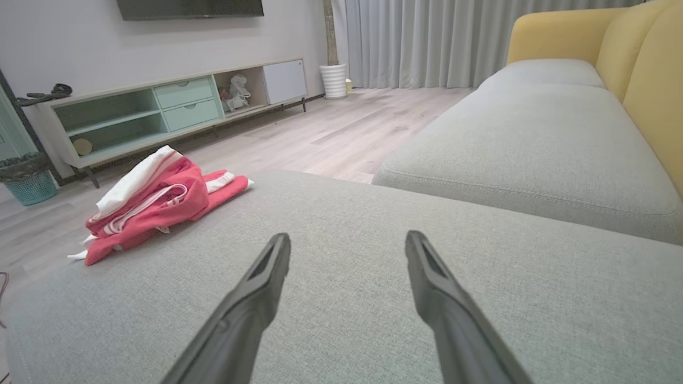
[request] Tell me the distance from the viewpoint to the garment near 157,209. Report lengths in centimetres. A rough figure will do. Answer in a sentence.
[reply] The camera is 39 cm from the garment near 157,209.
[request] I'd like the distance from the camera to the spot at 201,273. Report lengths in centimetres. A rough figure will do. Tell me briefly.
[reply] Approximately 32 cm.
[request] Need the farther of the spot at 536,174 and the spot at 246,164 from the camera. Tell me briefly.
[reply] The spot at 246,164, by depth.
[request] The spot at 401,46 and the spot at 597,142: which one is nearer to the camera? Answer in a sentence.
[reply] It's the spot at 597,142.
[request] Could you estimate how far the spot at 104,300 is from the camera? Report lengths in centimetres. A rough figure will do. Answer in a sentence.
[reply] The depth is 31 cm.
[request] The spot at 220,326 — depth? Report lengths in centimetres. A rough figure will do. Answer in a sentence.
[reply] Its depth is about 7 cm.
